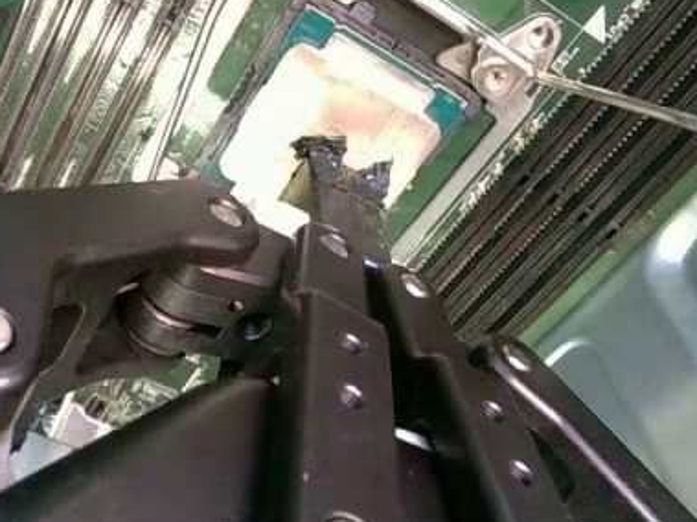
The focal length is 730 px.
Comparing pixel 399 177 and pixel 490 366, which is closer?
pixel 490 366

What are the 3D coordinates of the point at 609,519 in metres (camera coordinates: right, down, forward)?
(0.036, 0.036, 0.106)

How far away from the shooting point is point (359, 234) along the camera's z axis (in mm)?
142

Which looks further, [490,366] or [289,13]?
[289,13]

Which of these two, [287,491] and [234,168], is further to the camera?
[234,168]

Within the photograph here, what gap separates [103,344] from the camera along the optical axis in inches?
4.08

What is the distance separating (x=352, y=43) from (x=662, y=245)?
0.335 feet

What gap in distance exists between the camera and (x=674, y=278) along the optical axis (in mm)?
198

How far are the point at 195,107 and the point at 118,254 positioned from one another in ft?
0.30

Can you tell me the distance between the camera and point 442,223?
0.20 m

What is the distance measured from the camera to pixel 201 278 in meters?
0.11

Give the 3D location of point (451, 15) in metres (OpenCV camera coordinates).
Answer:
(0.023, -0.055, 0.165)

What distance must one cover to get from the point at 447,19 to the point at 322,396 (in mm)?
112

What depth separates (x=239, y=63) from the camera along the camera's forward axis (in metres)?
0.17

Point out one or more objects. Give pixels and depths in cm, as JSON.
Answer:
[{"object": "thin locking lever", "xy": [679, 118], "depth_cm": 13.1}]

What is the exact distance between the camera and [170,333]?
0.11 meters

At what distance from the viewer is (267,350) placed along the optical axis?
103 mm

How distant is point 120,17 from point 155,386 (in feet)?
0.39
